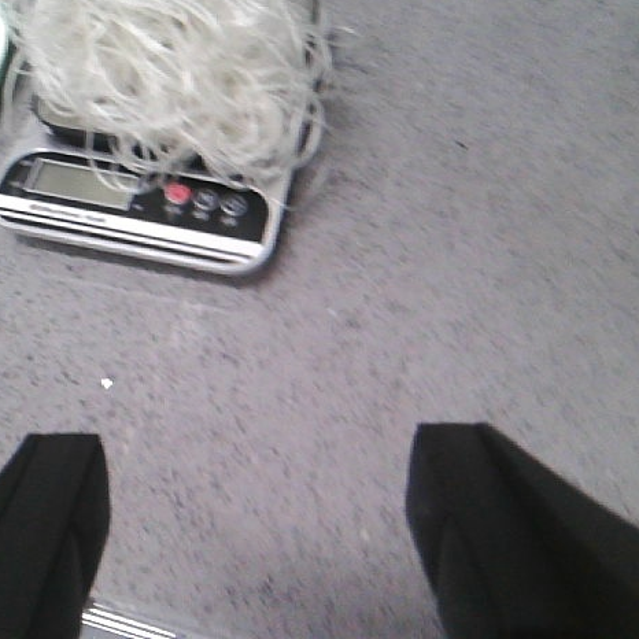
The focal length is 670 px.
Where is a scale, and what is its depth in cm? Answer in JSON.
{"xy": [202, 224], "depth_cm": 33.3}
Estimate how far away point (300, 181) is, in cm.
37.4
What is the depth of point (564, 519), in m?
0.079
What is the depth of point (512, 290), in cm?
33.5
